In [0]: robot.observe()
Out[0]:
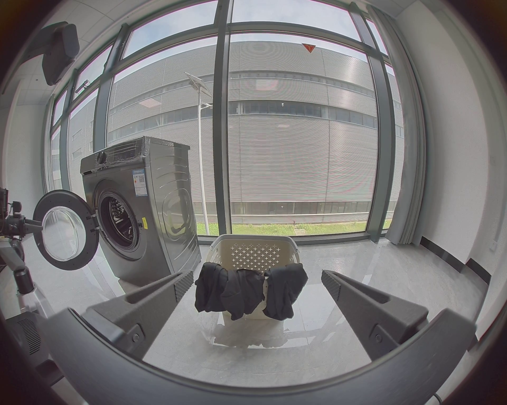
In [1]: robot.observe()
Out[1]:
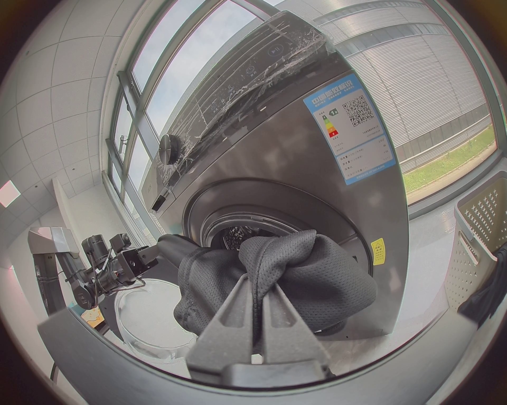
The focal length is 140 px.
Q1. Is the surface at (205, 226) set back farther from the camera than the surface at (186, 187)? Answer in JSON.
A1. {"answer": true}

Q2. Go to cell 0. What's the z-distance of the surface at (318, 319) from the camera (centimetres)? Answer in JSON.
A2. {"answer_cm": 51.0}

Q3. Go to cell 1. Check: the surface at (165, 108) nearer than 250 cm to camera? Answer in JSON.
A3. {"answer": true}

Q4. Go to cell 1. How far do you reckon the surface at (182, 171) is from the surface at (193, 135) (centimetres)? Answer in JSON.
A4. {"answer_cm": 7.7}

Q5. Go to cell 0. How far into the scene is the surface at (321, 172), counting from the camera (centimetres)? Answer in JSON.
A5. {"answer_cm": 108.9}

